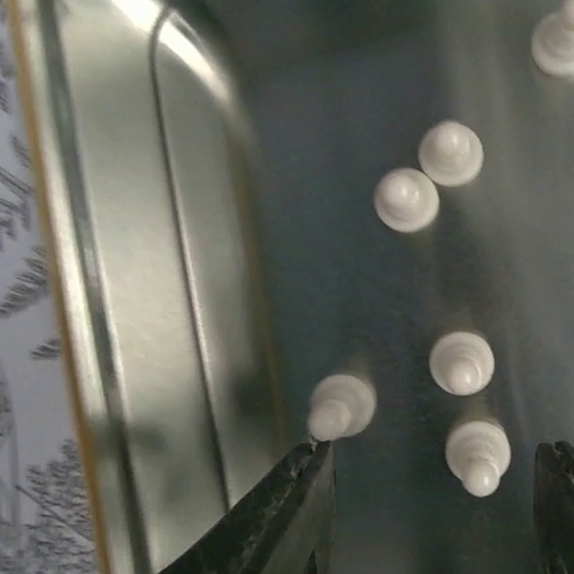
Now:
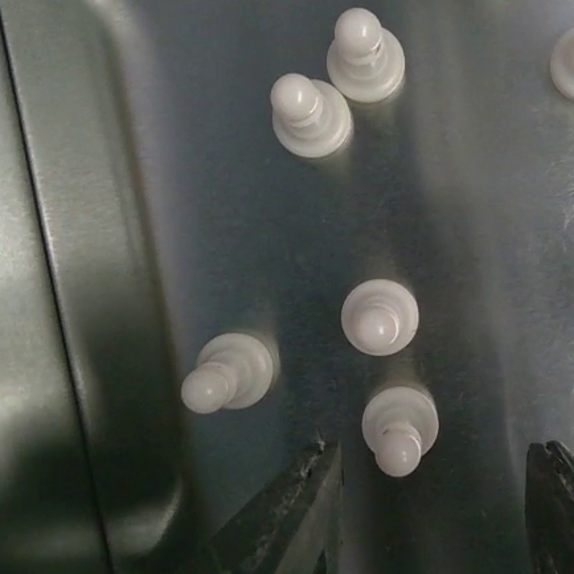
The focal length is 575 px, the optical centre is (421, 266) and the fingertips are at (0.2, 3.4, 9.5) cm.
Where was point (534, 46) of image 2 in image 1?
out of view
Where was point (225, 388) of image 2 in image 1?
[342, 420]
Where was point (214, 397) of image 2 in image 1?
[334, 428]
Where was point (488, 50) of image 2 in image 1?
[551, 141]
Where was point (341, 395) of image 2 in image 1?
[428, 426]
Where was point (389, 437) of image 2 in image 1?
[473, 463]
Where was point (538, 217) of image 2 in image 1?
out of view
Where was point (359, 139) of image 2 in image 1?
[442, 215]
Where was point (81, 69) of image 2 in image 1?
[216, 159]
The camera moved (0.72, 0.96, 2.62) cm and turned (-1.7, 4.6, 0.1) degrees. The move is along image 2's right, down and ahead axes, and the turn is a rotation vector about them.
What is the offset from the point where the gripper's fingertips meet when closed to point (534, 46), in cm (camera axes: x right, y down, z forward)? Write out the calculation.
Same point in image 1: out of view, so can't triangulate
Depth by eye: about 12.2 cm
Right of the camera = (x - centre x) * depth / focal length = (534 - 421) * 12.2 / 575 = 2.4 cm
Down from the camera = (y - centre y) * depth / focal length = (46 - 266) * 12.2 / 575 = -4.7 cm
From the fingertips = (right, down, depth) - fingertips = (2.4, -4.7, 12.2) - (0.2, 3.4, 9.5) = (2.2, -8.1, 2.7) cm
Would the fingertips close on that exact spot? no
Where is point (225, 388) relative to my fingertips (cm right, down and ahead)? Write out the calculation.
Same point in image 1: (342, 420)
Lens distortion: small
Corrected for the turn = (342, 420) rotated by (1.7, -4.6, -0.1) degrees = (295, 404)
Shift in x = 295 - 225 = 70 px
Pixels from centre = 295 - 421 = -126 px
Depth = (focal length * move right - pixels from centre * move ahead) / shift = (575 * 0.72 - (-126) * 2.62) / 70 = (414 - (-330.12)) / 70 = 744.12 / 70 = 10.6 cm
Right of the camera = (x - centre x) * depth / focal length = (225 - 421) * 10.6 / 575 = -3.6 cm
Down from the camera = (y - centre y) * depth / focal length = (388 - 266) * 10.6 / 575 = 2.2 cm
From the fingertips = (right, down, depth) - fingertips = (-3.6, 2.2, 10.6) - (0.2, 3.4, 9.5) = (-3.8, -1.2, 1.1) cm
Would the fingertips close on that exact spot? maybe
